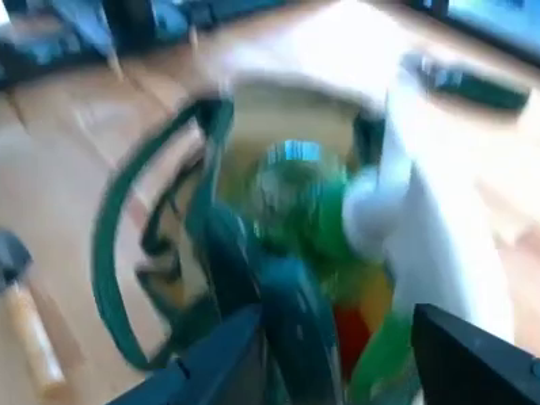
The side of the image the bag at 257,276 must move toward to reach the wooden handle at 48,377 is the left.
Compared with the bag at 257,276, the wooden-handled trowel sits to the left in the photo.
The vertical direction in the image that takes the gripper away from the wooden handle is up.
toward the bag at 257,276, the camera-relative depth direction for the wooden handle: closer
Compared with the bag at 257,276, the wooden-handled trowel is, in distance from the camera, farther.
